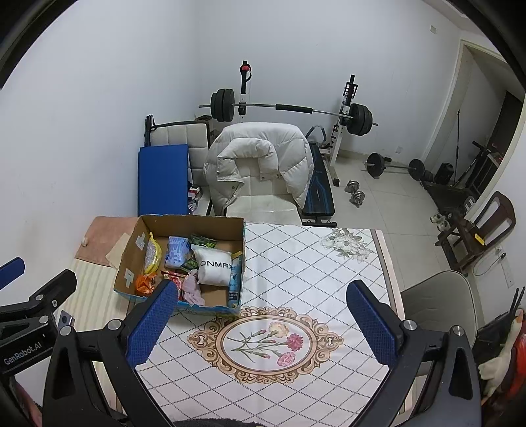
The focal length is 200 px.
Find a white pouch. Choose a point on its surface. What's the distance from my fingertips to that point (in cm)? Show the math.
Where the fingertips would meet: pixel (263, 278), depth: about 12.9 cm
White pouch: pixel (215, 265), depth: about 50.8 cm
Forward = object depth - fingertip depth = 50.8 - 12.9 = 37.9 cm
Right of the fingertips: about -12.1 cm
Down from the fingertips: about 7.4 cm
Distance = sqrt(forward^2 + right^2 + down^2) = sqrt(37.9^2 + (-12.1)^2 + 7.4^2) = 40.5 cm
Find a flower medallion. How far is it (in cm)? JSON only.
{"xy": [265, 342], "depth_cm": 45.8}
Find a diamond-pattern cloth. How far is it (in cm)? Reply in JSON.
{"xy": [302, 269], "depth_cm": 59.5}
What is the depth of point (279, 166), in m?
1.068
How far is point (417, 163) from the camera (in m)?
2.155
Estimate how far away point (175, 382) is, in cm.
36.3
